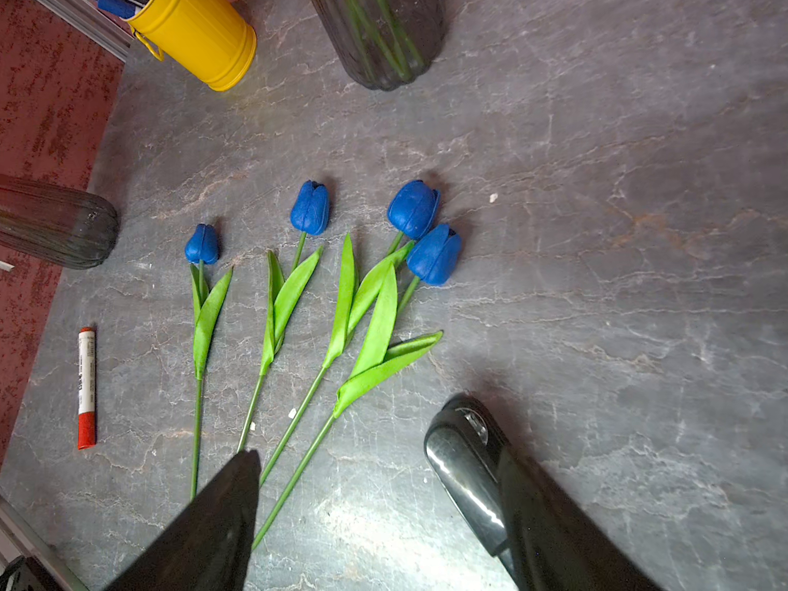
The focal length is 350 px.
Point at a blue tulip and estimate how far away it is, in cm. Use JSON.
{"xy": [309, 213], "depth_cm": 31.1}
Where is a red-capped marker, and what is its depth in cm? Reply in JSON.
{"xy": [88, 352], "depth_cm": 45.9}
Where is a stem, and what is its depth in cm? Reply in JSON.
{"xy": [330, 421], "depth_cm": 28.5}
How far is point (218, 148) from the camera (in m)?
0.441
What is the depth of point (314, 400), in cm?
30.4
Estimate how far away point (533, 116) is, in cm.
26.9
